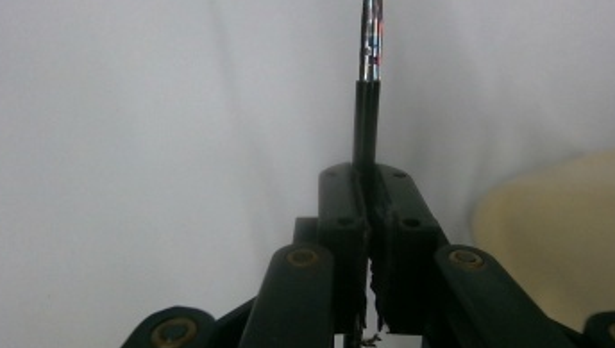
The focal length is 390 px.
(1) Of the surface at (306, 259) and the surface at (417, 181), is the latter farther from the camera?
Solution: Yes
(2) Of the surface at (299, 248) and the surface at (406, 90), is the latter farther from the camera?
Solution: Yes
(3) How far is the surface at (111, 82) from where the picture was taken? A rough figure will do.
Solution: The depth at the surface at (111, 82) is 170 mm.
(4) Does the gap between the lens and the surface at (54, 34) exceed 100 mm?
Solution: Yes
(5) Find the depth of the surface at (113, 74). A rough figure will do.
Solution: The surface at (113, 74) lies at roughly 170 mm from the camera.
(6) Say how far the surface at (306, 259) is from the surface at (111, 82). A rough figure will do.
Solution: The surface at (306, 259) and the surface at (111, 82) sit about 139 mm from each other.
